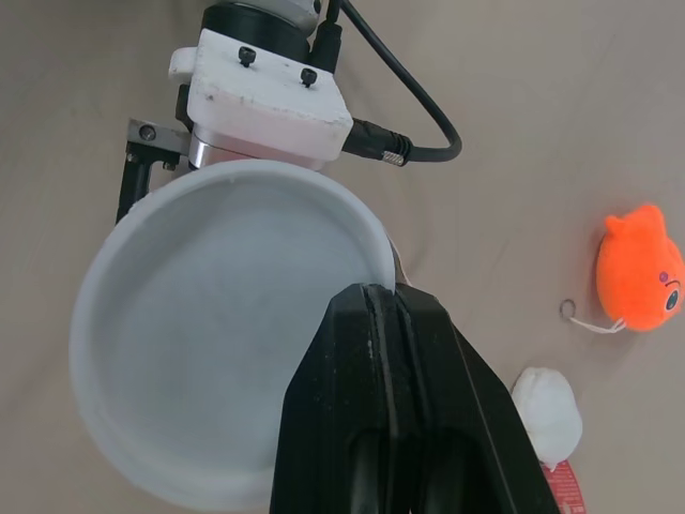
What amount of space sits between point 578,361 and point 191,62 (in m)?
0.369

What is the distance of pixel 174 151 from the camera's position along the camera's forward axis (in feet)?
0.521

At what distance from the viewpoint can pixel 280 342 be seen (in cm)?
10.4

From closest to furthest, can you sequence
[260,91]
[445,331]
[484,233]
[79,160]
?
[445,331] < [260,91] < [79,160] < [484,233]

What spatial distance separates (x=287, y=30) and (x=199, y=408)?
0.147 m

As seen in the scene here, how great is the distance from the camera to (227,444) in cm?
9.5

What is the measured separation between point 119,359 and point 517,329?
30.6 cm

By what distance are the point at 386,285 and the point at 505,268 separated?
25.4 cm

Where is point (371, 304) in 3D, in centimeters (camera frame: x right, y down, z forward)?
(0.5, 0.8, 7.7)

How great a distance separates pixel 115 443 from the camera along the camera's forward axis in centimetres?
8.0

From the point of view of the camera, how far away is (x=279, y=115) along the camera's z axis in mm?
120

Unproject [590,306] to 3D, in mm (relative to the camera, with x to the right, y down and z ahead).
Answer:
(214, 42, 364)

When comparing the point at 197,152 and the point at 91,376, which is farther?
the point at 197,152

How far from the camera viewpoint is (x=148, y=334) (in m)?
0.091

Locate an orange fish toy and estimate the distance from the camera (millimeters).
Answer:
(641,269), 337 millimeters

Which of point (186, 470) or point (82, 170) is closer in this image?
point (186, 470)

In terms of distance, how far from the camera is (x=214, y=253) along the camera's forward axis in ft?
0.319

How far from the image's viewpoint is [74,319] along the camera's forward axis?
0.256ft
